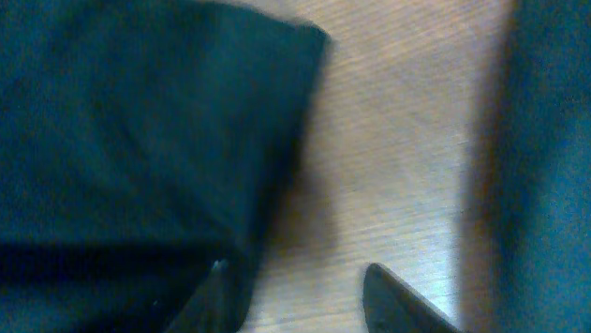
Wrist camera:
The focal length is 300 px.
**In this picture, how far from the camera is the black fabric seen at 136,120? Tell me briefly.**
The black fabric seen at 136,120 sits 13 cm from the camera.

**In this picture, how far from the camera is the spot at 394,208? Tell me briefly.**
The spot at 394,208 sits 12 cm from the camera.

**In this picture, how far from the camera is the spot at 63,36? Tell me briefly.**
The spot at 63,36 sits 14 cm from the camera.

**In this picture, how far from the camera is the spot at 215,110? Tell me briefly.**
The spot at 215,110 sits 12 cm from the camera.

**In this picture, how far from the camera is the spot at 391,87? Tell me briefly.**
The spot at 391,87 sits 12 cm from the camera.

